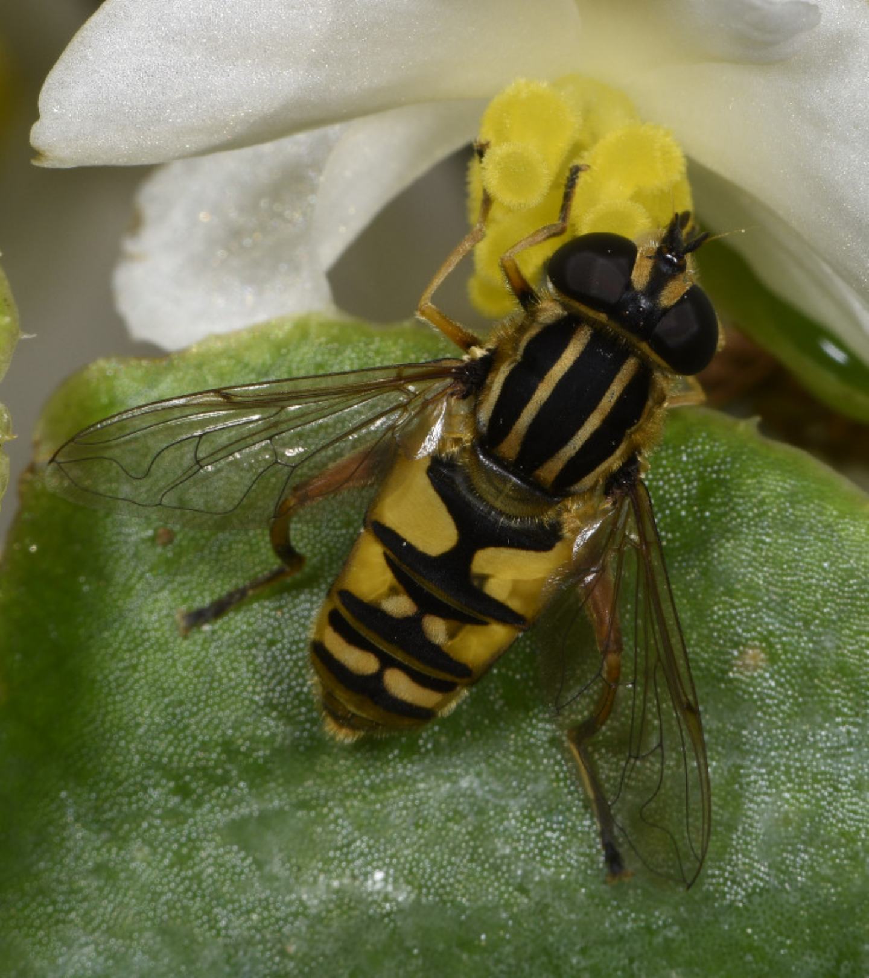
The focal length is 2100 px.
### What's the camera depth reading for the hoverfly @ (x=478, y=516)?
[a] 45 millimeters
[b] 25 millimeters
a

